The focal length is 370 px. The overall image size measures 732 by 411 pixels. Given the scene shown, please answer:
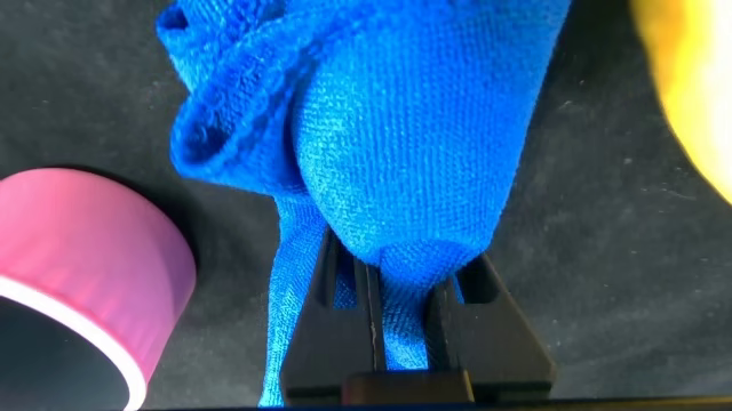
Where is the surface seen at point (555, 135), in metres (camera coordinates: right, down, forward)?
(0.063, -0.022, 0.119)

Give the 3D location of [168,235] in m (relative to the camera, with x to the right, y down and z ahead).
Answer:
(-0.072, 0.012, 0.140)

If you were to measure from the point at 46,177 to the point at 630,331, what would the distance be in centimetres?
24.8

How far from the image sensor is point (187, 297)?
15.2 centimetres

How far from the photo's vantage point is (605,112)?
0.373 ft

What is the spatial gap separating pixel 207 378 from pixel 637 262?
22.2 cm

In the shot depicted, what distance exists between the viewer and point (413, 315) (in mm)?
91

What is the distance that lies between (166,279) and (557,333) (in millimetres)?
173

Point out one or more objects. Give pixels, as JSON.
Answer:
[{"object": "blue cloth", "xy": [389, 160]}]

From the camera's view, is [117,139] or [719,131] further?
[117,139]

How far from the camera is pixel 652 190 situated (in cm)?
12.8

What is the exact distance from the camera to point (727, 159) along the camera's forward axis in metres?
0.101

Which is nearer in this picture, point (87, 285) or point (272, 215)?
point (87, 285)

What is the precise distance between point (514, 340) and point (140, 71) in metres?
0.126

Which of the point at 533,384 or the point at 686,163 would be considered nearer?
the point at 533,384

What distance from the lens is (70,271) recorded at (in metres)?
0.103

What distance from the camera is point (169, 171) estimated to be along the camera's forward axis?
133 millimetres

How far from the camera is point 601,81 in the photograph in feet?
0.356
